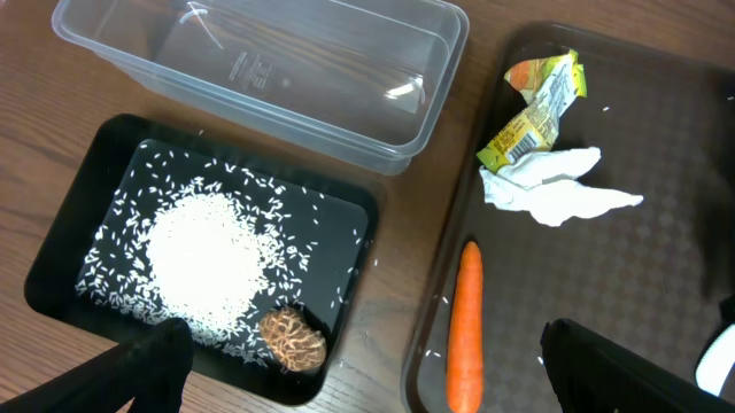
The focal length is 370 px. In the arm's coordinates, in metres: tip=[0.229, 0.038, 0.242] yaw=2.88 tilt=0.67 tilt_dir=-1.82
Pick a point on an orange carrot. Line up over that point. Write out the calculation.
Orange carrot: at (465, 379)
Going straight down, the gripper lands at: (372, 301)
Offset right in the picture ≈ 0.075 m
Offset up in the picture ≈ -0.060 m
Picture right, in the arm's axes = (cos(yaw), sin(yaw)) = (cos(2.88), sin(2.88)) = (-0.966, 0.259)
Picture up, in the arm's axes = (-sin(yaw), cos(yaw)) = (-0.259, -0.966)
Move = offset right × picture right + offset up × picture up = 0.075 × (-0.966, 0.259) + (-0.060) × (-0.259, -0.966) = (-0.057, 0.077) m
Target = tip + move = (0.229, 0.038) + (-0.057, 0.077) = (0.172, 0.115) m
Length of the move = √((-0.057)² + 0.077²) = 0.096 m
Lined up to begin with (within 0.02 m)? 0.096 ≥ 0.02, so no
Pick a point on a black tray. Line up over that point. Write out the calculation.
Black tray: at (292, 389)
Going straight down, the gripper lands at: (372, 301)
Offset right in the picture ≈ -0.069 m
Offset up in the picture ≈ -0.074 m
Picture right, in the arm's axes = (cos(yaw), sin(yaw)) = (cos(2.88), sin(2.88)) = (-0.966, 0.259)
Picture up, in the arm's axes = (-sin(yaw), cos(yaw)) = (-0.259, -0.966)
Move = offset right × picture right + offset up × picture up = -0.069 × (-0.966, 0.259) + (-0.074) × (-0.259, -0.966) = (0.086, 0.054) m
Target = tip + move = (0.229, 0.038) + (0.086, 0.054) = (0.315, 0.092) m
Length of the move = √(0.086² + 0.054²) = 0.102 m
Lined up to begin with (within 0.02 m)? 0.102 ≥ 0.02, so no
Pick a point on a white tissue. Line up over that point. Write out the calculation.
White tissue: at (534, 187)
Going straight down, the gripper lands at: (372, 301)
Offset right in the picture ≈ 0.141 m
Offset up in the picture ≈ 0.099 m
Picture right, in the arm's axes = (cos(yaw), sin(yaw)) = (cos(2.88), sin(2.88)) = (-0.966, 0.259)
Picture up, in the arm's axes = (-sin(yaw), cos(yaw)) = (-0.259, -0.966)
Move = offset right × picture right + offset up × picture up = 0.141 × (-0.966, 0.259) + 0.099 × (-0.259, -0.966) = (-0.162, -0.059) m
Target = tip + move = (0.229, 0.038) + (-0.162, -0.059) = (0.067, -0.021) m
Length of the move = √((-0.162)² + (-0.059)²) = 0.172 m
Lined up to begin with (within 0.02 m)? 0.172 ≥ 0.02, so no
